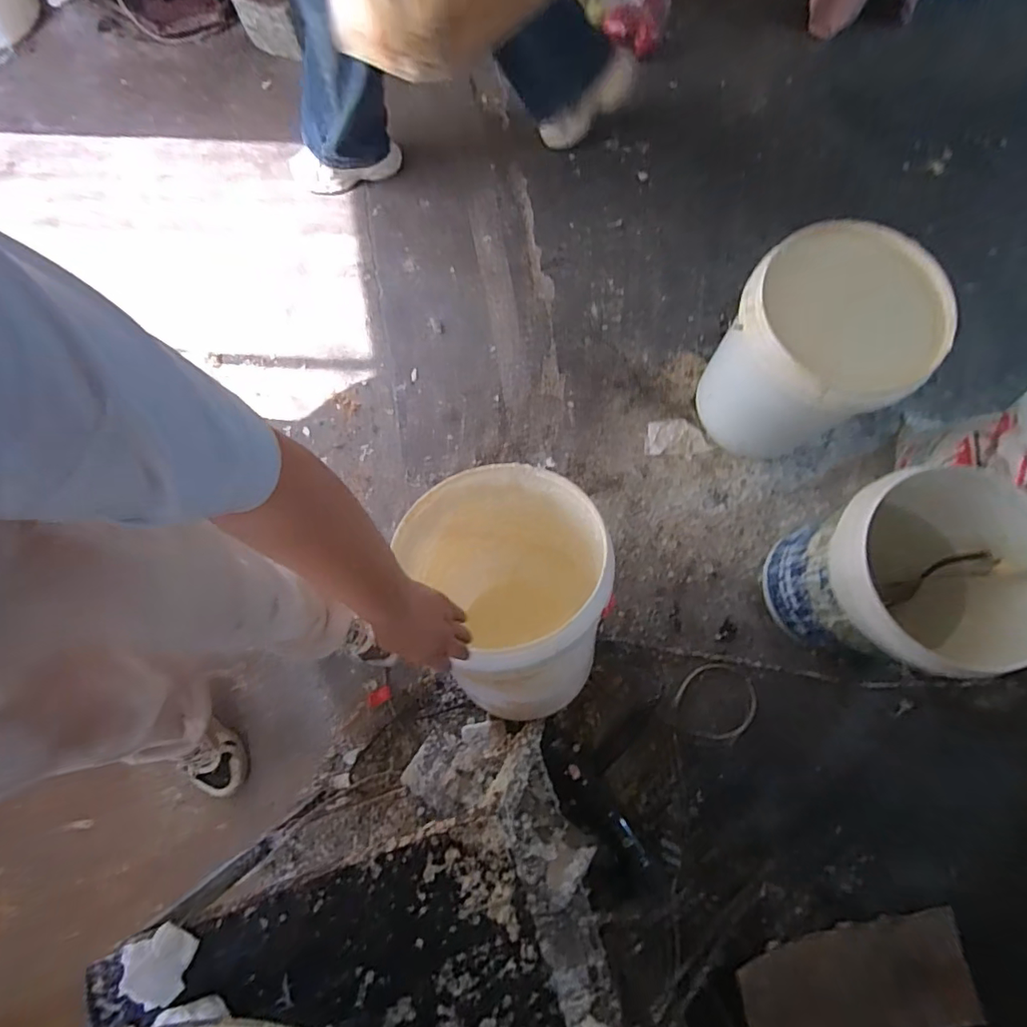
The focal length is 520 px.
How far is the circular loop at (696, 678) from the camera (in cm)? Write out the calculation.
Edges: (672, 703), (758, 703)
True size ≈ 16.8 cm
Size in pixels = 758 − 672 = 86 px
Distance = focal length × true size ÷ size in pixels = 520 × 16.8 ÷ 86 = 101.6 cm
